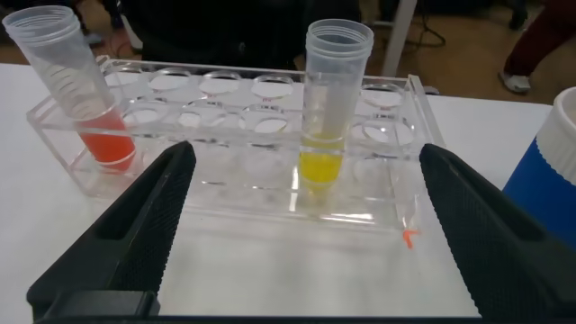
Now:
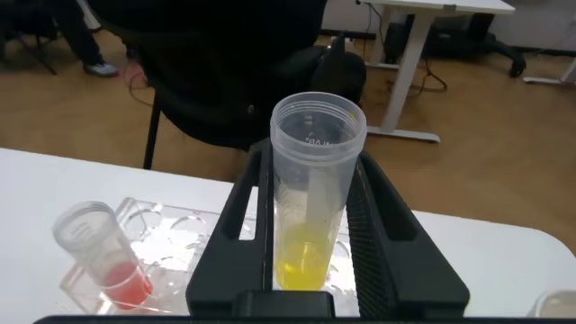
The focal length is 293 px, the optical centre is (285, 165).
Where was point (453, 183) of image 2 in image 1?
hidden
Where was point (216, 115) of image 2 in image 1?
[205, 58]
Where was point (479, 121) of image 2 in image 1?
[478, 72]
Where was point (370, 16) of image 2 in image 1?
out of view
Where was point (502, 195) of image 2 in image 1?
hidden
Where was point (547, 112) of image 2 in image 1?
[548, 62]
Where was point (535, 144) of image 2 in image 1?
[535, 93]
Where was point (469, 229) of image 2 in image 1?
[475, 106]
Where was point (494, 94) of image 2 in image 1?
[494, 46]
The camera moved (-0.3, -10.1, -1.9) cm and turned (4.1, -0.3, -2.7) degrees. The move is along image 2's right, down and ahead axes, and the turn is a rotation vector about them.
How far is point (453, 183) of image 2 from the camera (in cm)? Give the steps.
In image 1: hidden, so can't triangulate
Depth ≈ 138.0 cm
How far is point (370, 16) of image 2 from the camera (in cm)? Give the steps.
In image 1: out of view, so can't triangulate
Depth ≈ 275.4 cm
